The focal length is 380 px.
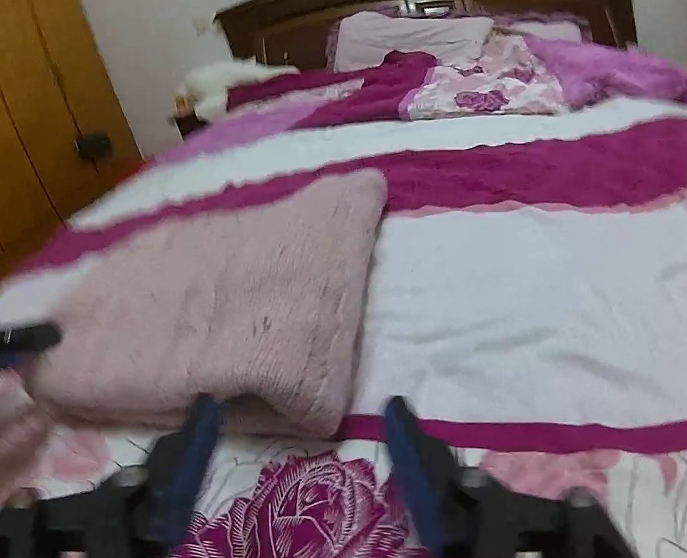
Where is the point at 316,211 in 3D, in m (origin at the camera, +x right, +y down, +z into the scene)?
(-0.020, -0.052, 0.286)

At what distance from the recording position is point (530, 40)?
0.66 m

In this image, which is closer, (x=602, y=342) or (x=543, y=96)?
(x=602, y=342)

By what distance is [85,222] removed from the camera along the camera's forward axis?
661 mm

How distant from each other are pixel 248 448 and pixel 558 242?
239 millimetres

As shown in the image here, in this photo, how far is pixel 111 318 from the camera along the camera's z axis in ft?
0.70

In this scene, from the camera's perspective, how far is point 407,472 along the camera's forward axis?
89 millimetres

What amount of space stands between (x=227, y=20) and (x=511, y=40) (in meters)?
1.50

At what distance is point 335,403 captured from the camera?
0.16m

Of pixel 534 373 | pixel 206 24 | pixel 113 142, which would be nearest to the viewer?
pixel 534 373

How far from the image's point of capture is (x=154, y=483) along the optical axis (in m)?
0.07

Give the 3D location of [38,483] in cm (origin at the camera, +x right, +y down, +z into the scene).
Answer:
(-18.0, 12.2, 14.8)

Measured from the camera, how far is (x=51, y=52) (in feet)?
4.60

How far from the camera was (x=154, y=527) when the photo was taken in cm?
5.8

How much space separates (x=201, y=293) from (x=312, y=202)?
0.394ft

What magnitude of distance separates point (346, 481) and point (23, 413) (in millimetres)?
272

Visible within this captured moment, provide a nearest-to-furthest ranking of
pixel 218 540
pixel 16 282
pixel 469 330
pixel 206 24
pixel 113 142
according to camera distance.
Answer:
1. pixel 218 540
2. pixel 469 330
3. pixel 16 282
4. pixel 206 24
5. pixel 113 142

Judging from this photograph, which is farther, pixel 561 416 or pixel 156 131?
pixel 156 131

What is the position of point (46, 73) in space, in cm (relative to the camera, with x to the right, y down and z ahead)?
(-159.5, -120.6, 140.7)

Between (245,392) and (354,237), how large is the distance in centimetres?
13.9

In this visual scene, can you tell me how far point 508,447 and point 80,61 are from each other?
2619mm

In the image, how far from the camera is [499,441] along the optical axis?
0.14m

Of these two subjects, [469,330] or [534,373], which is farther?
[469,330]
